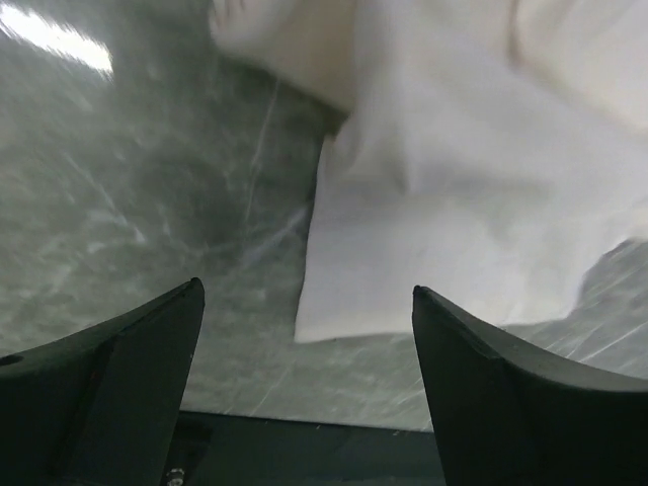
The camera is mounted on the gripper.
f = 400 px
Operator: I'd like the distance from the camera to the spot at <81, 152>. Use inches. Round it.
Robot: Close to 6 inches.
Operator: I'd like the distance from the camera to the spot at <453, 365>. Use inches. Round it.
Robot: Close to 4 inches.
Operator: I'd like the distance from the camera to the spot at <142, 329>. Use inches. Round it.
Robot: Close to 4 inches.
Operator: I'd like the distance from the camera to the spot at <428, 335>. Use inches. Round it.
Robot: Close to 5 inches.
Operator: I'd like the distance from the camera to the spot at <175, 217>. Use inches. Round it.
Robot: Close to 7 inches.
